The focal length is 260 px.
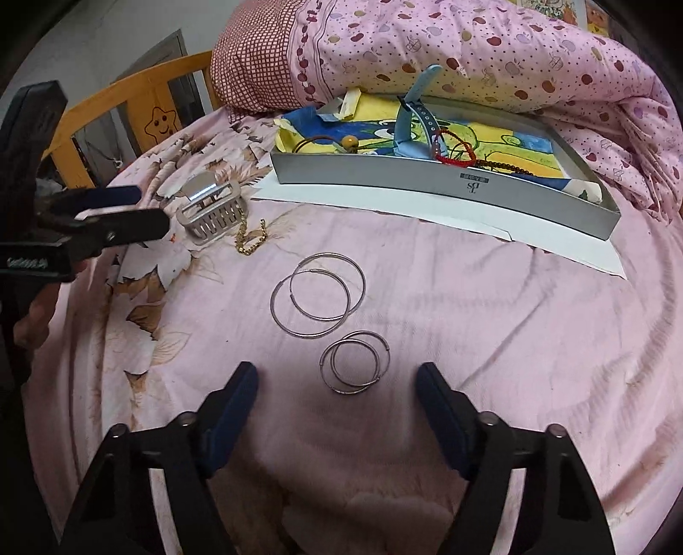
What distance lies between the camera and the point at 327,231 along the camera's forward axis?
181 mm

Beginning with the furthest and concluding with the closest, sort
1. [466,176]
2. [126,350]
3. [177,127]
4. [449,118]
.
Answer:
[177,127] > [449,118] > [466,176] > [126,350]

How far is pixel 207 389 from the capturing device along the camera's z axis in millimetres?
117

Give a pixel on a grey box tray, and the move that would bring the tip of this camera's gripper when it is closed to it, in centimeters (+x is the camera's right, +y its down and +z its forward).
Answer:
(427, 179), offset (7.2, -13.1, 5.8)

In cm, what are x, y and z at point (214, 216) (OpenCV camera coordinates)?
(-10.0, -6.7, 19.2)

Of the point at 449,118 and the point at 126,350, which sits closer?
the point at 126,350

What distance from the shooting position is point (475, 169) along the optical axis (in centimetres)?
16.1

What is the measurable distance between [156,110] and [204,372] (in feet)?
1.908

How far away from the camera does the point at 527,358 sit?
0.349ft

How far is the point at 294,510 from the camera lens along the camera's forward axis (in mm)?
82

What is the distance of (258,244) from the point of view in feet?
0.595

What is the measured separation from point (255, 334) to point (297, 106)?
0.437 meters

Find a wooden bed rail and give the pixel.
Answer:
(128, 107)

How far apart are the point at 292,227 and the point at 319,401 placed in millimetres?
127

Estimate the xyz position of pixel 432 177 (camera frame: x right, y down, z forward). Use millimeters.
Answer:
(76, -95, 184)

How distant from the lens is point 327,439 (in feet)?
0.333

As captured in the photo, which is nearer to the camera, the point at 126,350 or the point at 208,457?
the point at 208,457

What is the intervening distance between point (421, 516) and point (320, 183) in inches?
9.84

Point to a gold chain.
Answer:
(247,249)

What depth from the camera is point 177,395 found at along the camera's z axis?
0.115m
